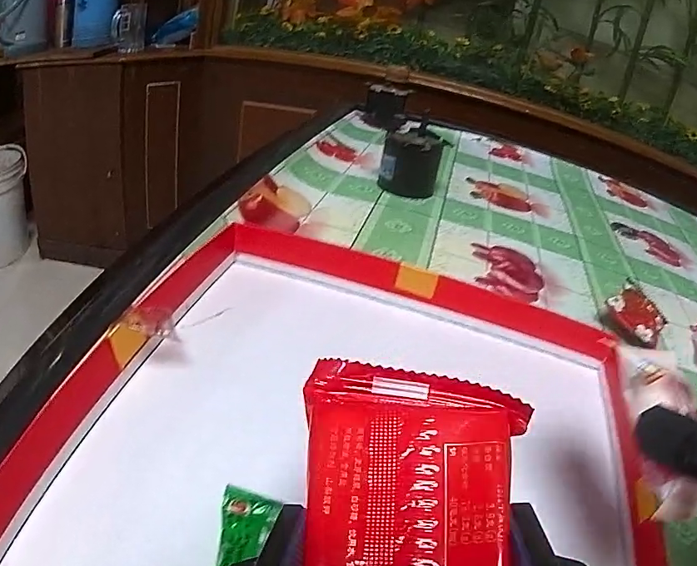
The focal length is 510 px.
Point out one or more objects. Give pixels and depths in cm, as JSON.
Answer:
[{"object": "green packet", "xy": [237, 533], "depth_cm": 16.2}, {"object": "black cup", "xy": [409, 163], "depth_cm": 47.5}, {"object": "red-rimmed tray", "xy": [414, 275], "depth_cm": 31.3}]

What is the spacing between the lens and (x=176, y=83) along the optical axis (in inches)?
53.97

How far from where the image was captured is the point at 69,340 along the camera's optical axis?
0.25 meters

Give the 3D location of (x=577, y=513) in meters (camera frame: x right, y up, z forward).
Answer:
(0.106, -0.104, 0.204)

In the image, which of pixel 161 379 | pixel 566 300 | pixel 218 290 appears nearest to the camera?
pixel 161 379

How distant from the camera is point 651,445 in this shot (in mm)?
136

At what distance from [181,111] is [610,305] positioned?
1.39 m

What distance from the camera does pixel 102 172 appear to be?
143.3cm

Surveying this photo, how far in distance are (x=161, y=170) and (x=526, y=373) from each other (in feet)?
4.76

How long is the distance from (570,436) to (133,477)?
0.716ft

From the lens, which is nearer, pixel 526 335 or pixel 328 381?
pixel 328 381

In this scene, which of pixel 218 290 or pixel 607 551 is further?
pixel 218 290

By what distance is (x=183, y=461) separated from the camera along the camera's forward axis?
7.83 inches

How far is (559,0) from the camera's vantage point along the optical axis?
1.20 meters

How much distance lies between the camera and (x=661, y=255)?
521 mm

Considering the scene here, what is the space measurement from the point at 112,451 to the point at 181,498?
0.04 m

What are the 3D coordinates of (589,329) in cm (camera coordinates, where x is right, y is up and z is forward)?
(14.8, -2.5, 29.3)

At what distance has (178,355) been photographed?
0.830 feet
